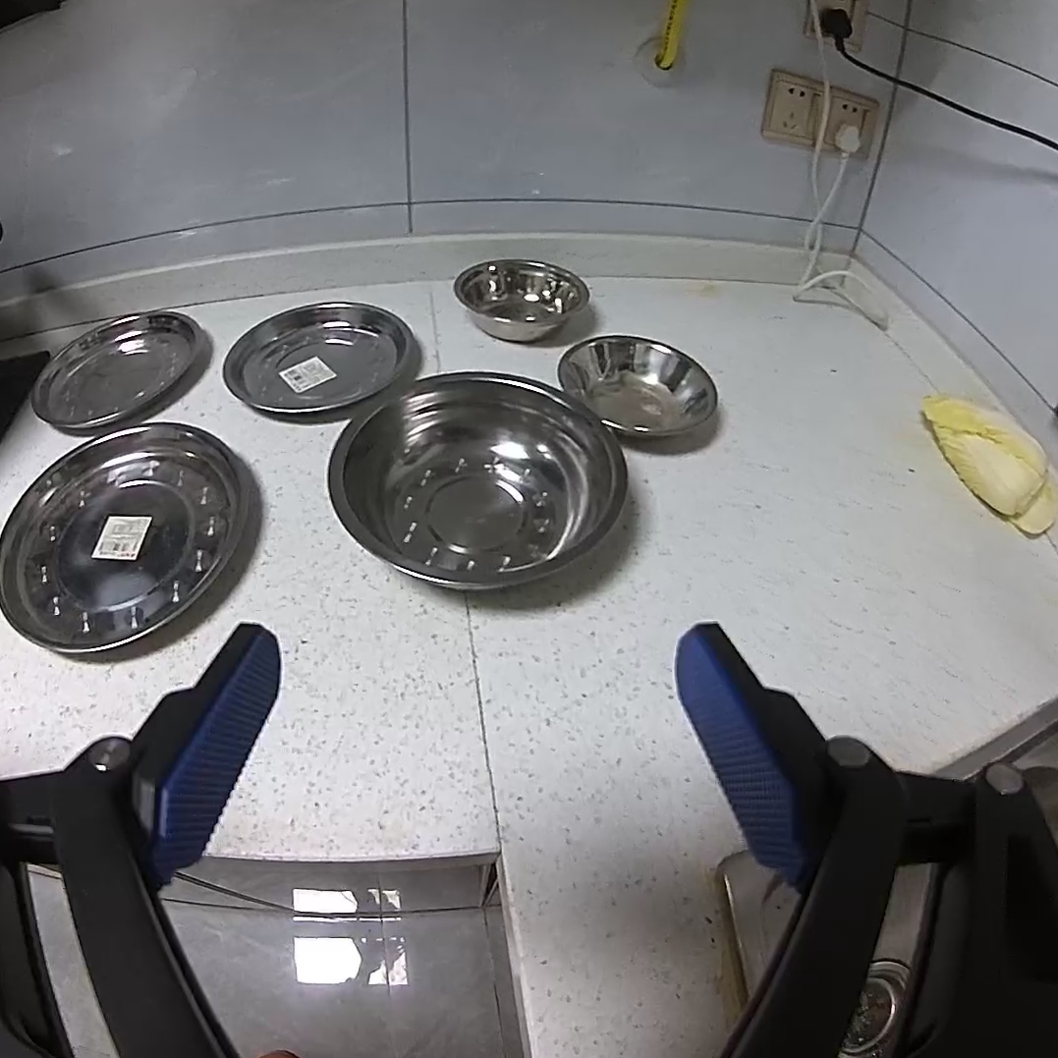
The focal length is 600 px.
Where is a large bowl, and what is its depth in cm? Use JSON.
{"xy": [478, 480], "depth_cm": 42.8}
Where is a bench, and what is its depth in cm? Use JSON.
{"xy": [586, 669], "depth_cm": 32.4}
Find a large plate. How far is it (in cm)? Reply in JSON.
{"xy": [127, 539], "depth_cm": 37.9}
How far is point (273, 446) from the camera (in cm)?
45.2
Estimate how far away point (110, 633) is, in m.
0.320
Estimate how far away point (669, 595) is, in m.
0.360
